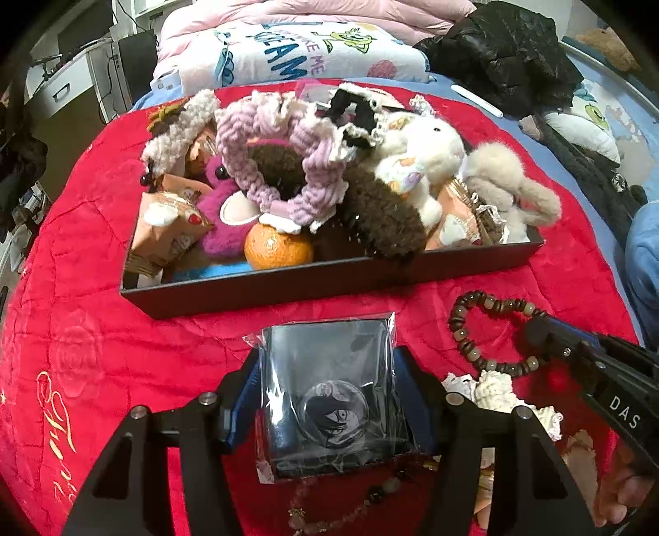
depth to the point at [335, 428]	9.7 centimeters
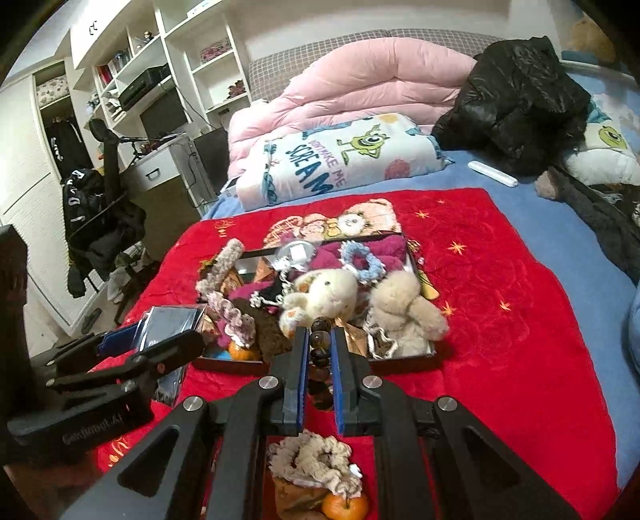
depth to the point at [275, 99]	90.8 centimeters
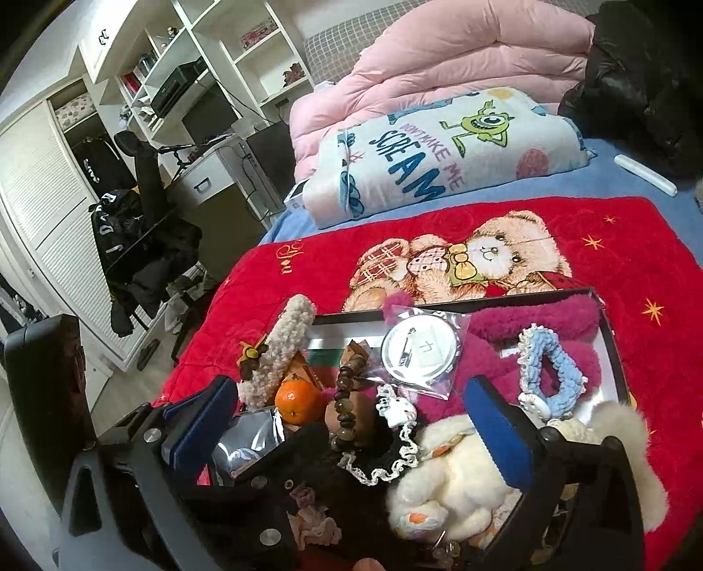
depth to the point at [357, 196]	48.0 centimeters
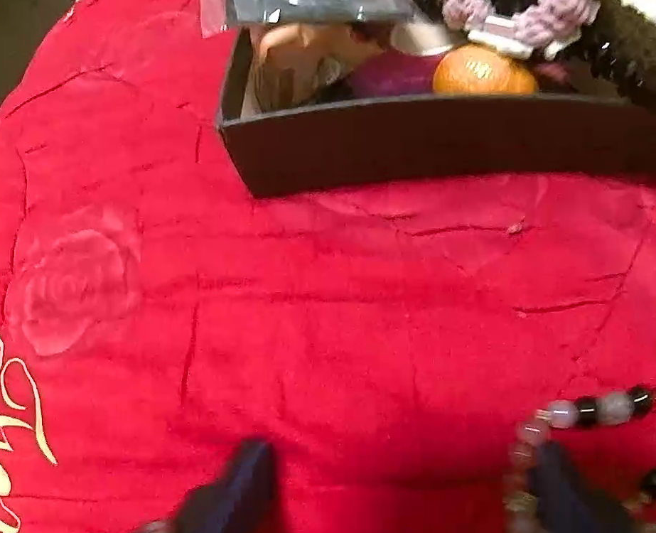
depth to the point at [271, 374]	12.4 centimeters
